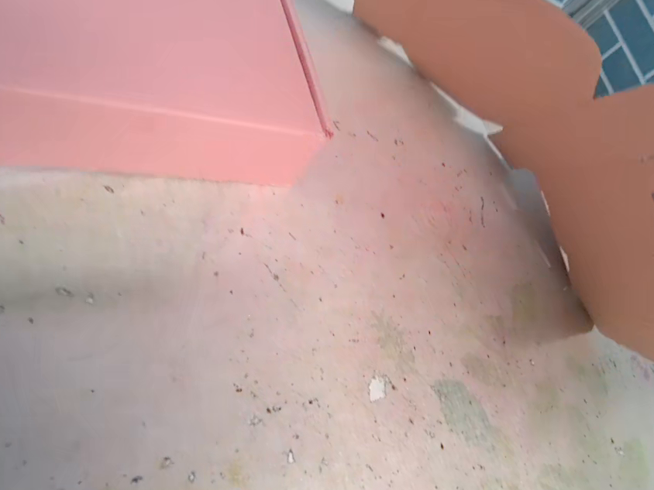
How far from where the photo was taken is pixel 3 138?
0.195 m

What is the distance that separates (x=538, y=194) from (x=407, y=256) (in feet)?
0.683

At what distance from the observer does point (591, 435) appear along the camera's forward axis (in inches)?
14.16

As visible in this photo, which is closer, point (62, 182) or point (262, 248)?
point (62, 182)

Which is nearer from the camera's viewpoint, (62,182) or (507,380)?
(62,182)

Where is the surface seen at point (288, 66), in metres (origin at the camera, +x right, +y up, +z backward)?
(-0.019, 0.084, -0.268)

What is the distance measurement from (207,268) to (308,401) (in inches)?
2.88

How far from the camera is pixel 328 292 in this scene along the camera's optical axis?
277mm

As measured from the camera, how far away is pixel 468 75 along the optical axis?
37.9cm

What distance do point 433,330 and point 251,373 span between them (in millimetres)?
126

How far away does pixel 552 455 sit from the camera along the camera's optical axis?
12.81 inches

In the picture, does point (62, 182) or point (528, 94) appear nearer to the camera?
point (62, 182)

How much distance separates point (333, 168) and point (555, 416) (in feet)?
0.713

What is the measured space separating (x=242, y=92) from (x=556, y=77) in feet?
0.660

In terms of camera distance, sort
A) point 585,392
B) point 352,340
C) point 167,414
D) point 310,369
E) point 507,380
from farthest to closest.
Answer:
point 585,392 > point 507,380 > point 352,340 > point 310,369 > point 167,414

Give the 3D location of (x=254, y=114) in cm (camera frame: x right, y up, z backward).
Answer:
(-3.2, 5.5, -23.9)

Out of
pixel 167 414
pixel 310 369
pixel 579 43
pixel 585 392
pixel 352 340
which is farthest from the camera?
pixel 585 392

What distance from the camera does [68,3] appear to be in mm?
206

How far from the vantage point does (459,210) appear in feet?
1.252

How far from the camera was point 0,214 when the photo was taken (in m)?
0.202

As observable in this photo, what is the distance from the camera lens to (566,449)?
337mm

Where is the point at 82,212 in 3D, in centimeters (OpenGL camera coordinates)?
(-9.9, 1.2, -22.0)

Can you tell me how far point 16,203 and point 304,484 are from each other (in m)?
0.156
